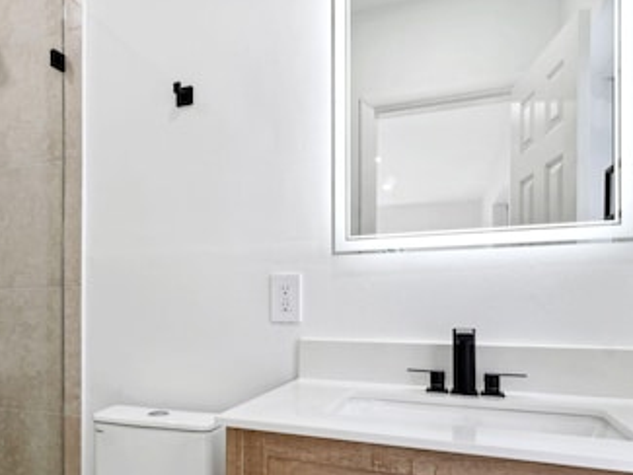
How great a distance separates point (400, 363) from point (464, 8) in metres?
0.89

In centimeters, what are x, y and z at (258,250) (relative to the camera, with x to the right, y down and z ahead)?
(-17, 4, 150)

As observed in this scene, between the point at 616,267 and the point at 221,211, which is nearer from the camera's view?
the point at 616,267

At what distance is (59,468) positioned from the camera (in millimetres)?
1559

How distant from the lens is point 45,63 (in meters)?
1.63

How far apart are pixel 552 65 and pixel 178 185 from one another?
100 cm

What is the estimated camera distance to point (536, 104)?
1.41 metres

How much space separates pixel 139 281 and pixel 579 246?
1.17 meters

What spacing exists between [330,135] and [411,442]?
87 centimetres

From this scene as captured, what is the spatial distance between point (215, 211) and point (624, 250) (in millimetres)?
989

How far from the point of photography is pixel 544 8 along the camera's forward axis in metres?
1.43

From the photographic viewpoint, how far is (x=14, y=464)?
1421 mm

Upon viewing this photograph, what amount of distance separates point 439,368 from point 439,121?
619mm

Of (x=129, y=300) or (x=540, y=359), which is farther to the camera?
(x=129, y=300)

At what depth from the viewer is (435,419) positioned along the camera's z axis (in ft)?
3.90

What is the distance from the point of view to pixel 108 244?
1628 mm

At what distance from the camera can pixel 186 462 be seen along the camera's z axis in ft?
4.14

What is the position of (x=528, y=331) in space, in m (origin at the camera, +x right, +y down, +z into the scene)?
(0.47, 0.22, 1.32)

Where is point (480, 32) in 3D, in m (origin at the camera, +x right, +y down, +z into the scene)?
(0.38, -0.49, 1.45)

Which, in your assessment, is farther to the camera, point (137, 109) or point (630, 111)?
point (137, 109)

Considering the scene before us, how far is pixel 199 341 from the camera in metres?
1.51
